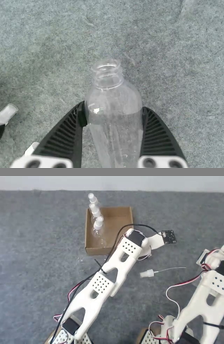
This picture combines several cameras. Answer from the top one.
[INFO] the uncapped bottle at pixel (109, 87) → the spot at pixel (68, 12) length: 22.4 cm
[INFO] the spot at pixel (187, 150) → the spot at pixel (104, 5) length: 28.5 cm
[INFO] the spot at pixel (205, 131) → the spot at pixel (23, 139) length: 28.8 cm
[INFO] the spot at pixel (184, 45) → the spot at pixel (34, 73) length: 26.0 cm
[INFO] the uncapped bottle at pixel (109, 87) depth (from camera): 12.9 cm
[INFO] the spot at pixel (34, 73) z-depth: 27.0 cm
